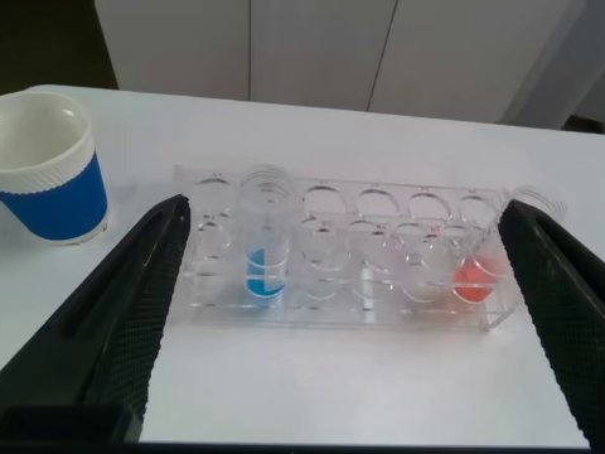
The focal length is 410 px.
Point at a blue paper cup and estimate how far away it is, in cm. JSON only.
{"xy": [20, 138], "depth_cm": 27.5}
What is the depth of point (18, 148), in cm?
27.5
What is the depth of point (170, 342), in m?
0.279
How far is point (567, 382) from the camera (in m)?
0.087
